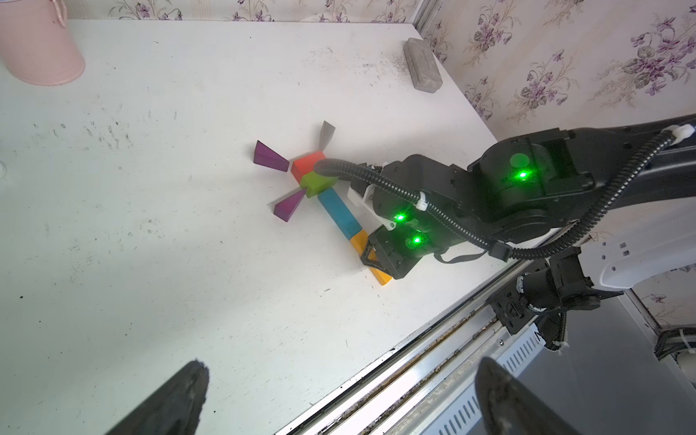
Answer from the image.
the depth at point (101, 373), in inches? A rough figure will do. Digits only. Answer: 12
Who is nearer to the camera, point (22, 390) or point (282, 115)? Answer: point (22, 390)
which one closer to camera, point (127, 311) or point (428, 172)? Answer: point (428, 172)
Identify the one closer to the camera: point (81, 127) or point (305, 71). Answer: point (81, 127)
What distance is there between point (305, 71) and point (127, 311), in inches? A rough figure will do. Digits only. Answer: 21
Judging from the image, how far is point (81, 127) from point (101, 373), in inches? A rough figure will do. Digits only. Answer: 13
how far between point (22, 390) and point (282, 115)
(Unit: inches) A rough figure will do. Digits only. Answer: 19
